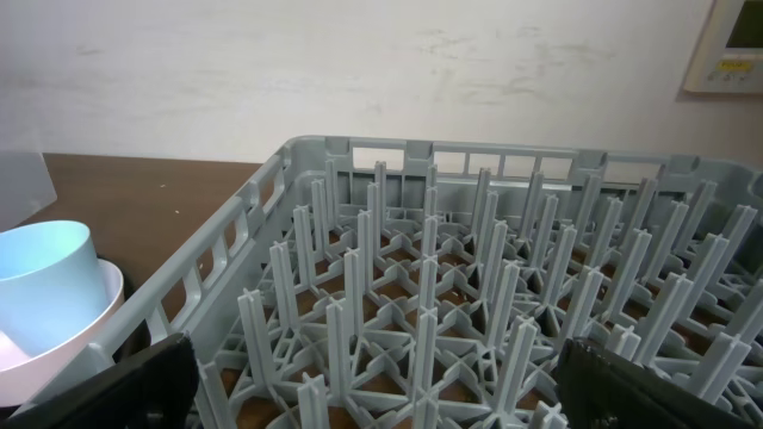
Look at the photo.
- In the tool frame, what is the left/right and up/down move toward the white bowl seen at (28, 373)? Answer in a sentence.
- In its own frame, the gripper should go toward the white bowl seen at (28, 373) by 21.8 centimetres to the left and 11.8 centimetres down.
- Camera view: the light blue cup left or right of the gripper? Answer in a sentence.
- From the hand's current position, the light blue cup is to the left.
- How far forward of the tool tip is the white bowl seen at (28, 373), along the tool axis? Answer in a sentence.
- Measured along the approach axis, the fingertips are short of the white bowl seen at (28, 373) by 10.3 centimetres.
